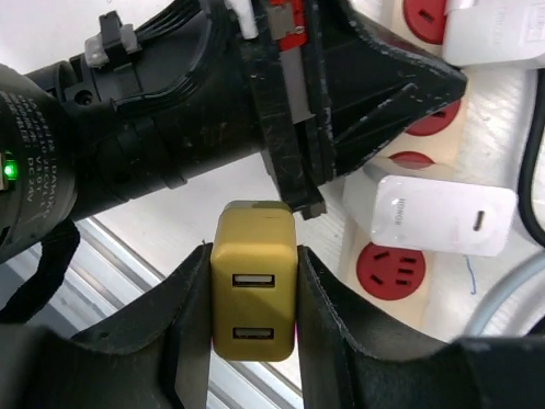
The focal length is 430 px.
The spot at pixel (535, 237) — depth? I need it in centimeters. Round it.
Around 22cm.
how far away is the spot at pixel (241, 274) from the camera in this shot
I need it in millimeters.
Around 124mm.
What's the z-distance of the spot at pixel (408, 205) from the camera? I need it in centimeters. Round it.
Around 16cm.
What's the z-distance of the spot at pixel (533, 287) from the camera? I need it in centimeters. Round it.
Around 24cm.
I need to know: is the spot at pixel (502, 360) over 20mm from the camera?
Yes.
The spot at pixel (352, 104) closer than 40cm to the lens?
Yes.
